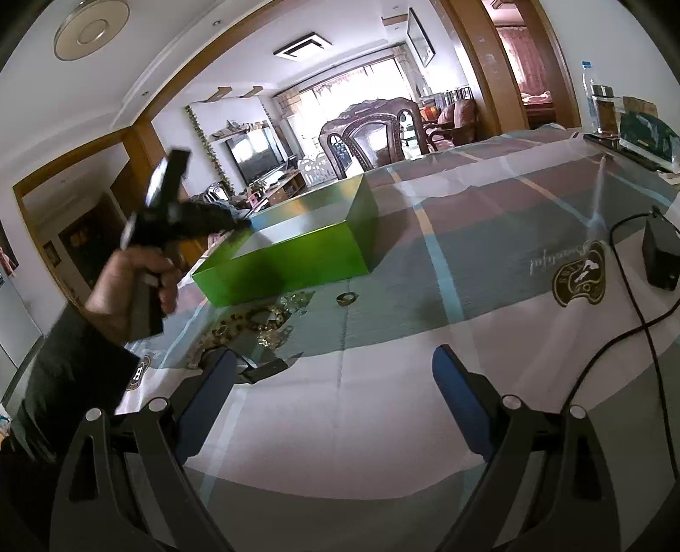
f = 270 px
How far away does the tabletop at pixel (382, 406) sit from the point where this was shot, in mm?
172 mm.
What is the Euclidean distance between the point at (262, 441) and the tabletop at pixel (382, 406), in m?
0.103 m.
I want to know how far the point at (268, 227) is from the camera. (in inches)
20.8 in.
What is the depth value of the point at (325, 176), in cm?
484.5 cm.
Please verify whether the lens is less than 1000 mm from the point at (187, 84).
Nope.
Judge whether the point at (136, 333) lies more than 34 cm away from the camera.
Nope.
